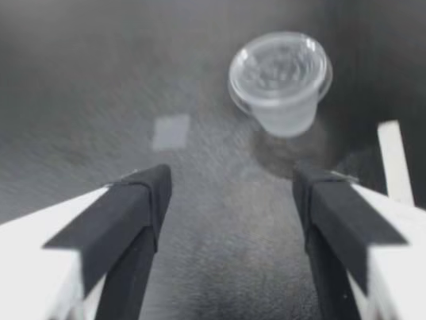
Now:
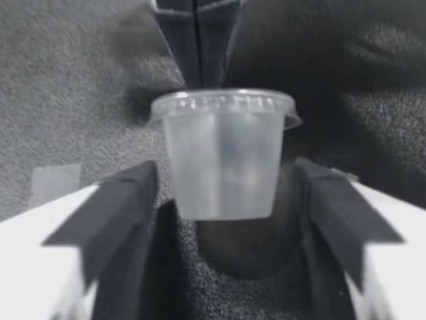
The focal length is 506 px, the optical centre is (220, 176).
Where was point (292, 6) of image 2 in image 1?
[334, 16]
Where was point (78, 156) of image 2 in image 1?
[187, 110]
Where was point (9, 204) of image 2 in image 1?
[139, 140]
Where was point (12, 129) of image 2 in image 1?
[140, 96]
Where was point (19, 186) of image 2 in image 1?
[146, 129]
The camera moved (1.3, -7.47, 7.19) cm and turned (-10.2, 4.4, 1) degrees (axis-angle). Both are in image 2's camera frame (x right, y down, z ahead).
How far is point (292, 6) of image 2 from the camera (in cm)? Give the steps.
Match in image 1: (334, 16)
Lens distortion: small
Corrected for the turn = (334, 16) rotated by (10.2, -4.4, -1) degrees = (297, -89)
Disparity in y = -89 - 6 = -95 px
Pixels from centre = -89 - 176 = -265 px
Depth = (focal length * move down - pixels from centre * move ahead) / disparity = (506 * (-7.47) - (-265) * 7.19) / (-95) = (-3779.82 - (-1905.35)) / (-95) = -1874.47 / (-95) = 19.7 cm
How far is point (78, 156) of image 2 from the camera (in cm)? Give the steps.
Match in image 1: (187, 110)
Lens distortion: small
Corrected for the turn = (187, 110) rotated by (10.2, -4.4, -1) degrees = (143, 15)
Disparity in y = 15 - 156 = -141 px
Pixels from centre = 15 - 176 = -161 px
Depth = (focal length * move down - pixels from centre * move ahead) / disparity = (506 * (-7.47) - (-161) * 7.19) / (-141) = (-3779.82 - (-1157.59)) / (-141) = -2622.23 / (-141) = 18.6 cm
